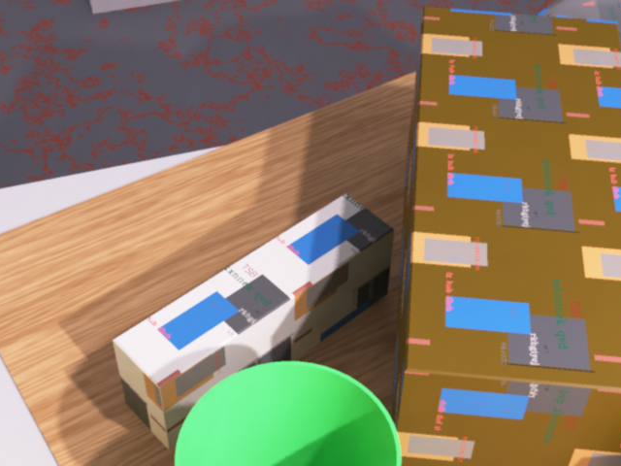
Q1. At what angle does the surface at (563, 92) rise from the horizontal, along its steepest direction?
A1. About 0°.

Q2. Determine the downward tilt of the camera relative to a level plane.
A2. About 46°.

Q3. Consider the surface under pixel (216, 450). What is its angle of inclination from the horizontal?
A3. About 81°.

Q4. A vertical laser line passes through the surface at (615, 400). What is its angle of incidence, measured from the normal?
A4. About 90°.

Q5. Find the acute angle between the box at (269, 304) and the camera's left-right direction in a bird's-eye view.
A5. About 42°.

